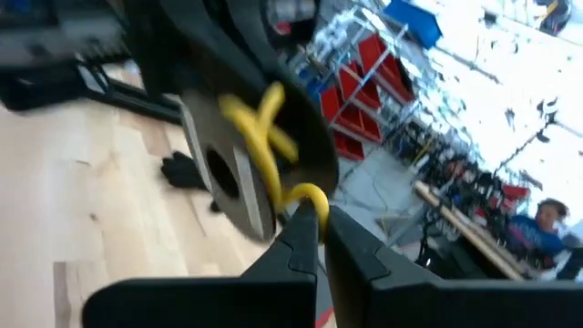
[request] quick check: the spot at (20, 93) or the spot at (486, 165) closer to cam?
[reply] the spot at (20, 93)
[request] Tell me the distance between the spot at (447, 139) and the spot at (532, 94).
[reply] 3.3 feet
[request] How much is the distance from the spot at (20, 93) to the spot at (486, 165)?
[reply] 13.8 feet
[request] Find the distance between the spot at (532, 94) and the camera.
[reply] 11.1 feet
[request] Compare the depth of the spot at (447, 139) and the spot at (421, 242); which is closer to the camera?
[reply] the spot at (421, 242)
[request] How far back from the lens is the spot at (566, 86)?
[reply] 10.5 feet
